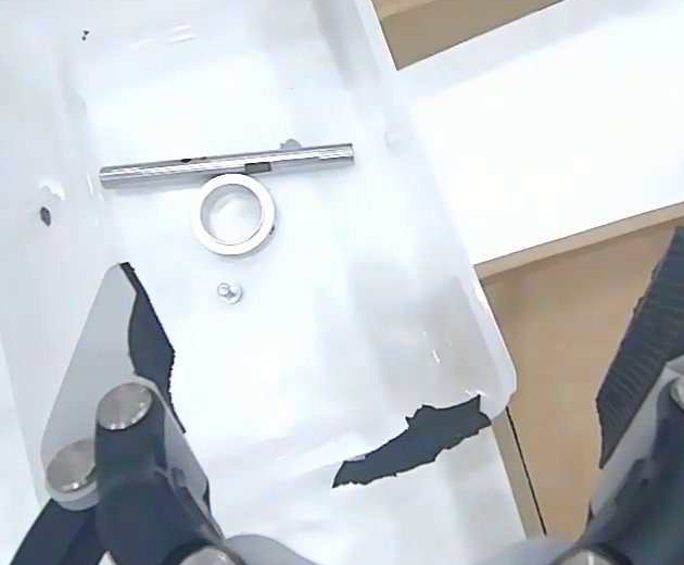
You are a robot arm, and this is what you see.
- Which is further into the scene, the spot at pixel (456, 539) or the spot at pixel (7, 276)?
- That would be the spot at pixel (456, 539).
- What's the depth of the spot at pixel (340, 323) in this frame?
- About 0.328 m from the camera.
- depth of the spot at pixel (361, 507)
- Estimated at 0.318 m.
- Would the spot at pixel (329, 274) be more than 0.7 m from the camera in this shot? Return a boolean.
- False
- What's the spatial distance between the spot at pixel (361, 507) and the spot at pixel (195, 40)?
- approx 0.306 m
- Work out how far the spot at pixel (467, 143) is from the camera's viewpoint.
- It's 0.339 m away.
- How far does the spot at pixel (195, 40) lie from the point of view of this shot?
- Around 0.349 m.
